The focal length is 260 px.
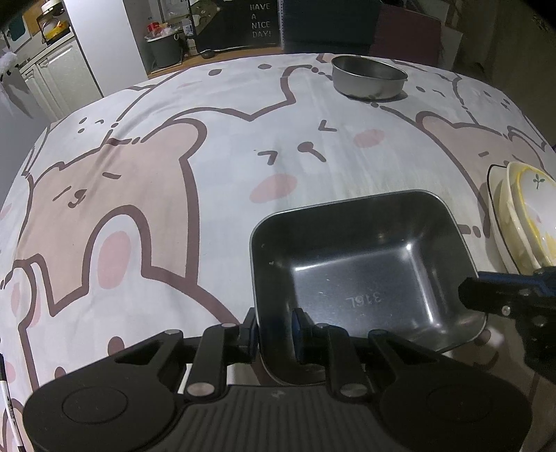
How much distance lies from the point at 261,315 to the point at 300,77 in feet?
1.252

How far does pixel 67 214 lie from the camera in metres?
0.248

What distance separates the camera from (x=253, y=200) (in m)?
0.240

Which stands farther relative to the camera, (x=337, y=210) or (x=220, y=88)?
(x=220, y=88)

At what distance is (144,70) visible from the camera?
1403 mm

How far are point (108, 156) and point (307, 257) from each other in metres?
0.307

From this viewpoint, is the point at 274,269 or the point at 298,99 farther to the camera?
the point at 298,99

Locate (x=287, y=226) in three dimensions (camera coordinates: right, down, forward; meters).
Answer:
(0.007, -0.018, 0.172)

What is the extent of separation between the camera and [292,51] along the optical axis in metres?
0.863

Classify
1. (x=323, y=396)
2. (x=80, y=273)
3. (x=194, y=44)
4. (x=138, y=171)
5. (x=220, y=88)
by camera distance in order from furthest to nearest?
(x=194, y=44) → (x=220, y=88) → (x=138, y=171) → (x=80, y=273) → (x=323, y=396)

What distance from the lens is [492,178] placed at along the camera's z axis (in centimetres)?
19.9

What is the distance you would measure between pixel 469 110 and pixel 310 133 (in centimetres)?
34.9

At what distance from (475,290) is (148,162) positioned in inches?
13.39

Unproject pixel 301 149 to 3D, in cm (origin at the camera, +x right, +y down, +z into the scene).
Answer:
(2.6, -11.5, 26.9)

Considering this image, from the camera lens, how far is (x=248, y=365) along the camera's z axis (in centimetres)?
17.7

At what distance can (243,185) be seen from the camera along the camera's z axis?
0.815 ft

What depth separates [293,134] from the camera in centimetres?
28.2

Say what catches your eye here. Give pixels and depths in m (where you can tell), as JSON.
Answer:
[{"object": "grey bin", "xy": [165, 52], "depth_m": 1.356}, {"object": "tablecloth", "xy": [215, 146], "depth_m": 0.277}, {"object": "black sign", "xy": [261, 21]}, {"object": "empty square steel tray", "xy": [354, 264], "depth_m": 0.190}]
